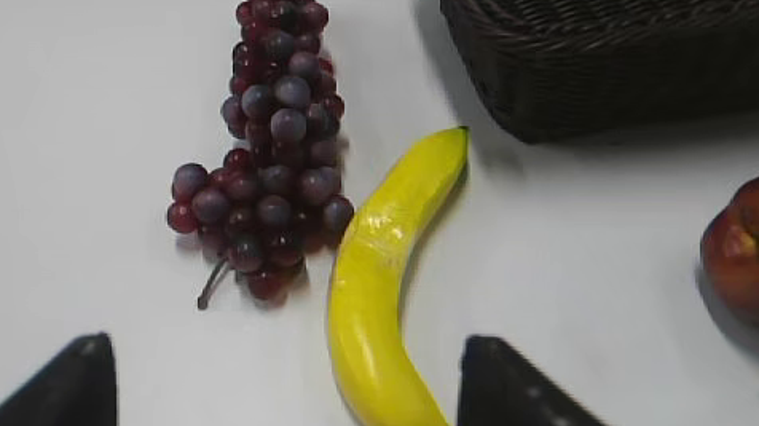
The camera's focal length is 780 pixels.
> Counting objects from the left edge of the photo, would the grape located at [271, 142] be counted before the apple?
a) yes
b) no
a)
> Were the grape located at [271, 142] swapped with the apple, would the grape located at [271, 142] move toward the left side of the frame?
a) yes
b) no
b)
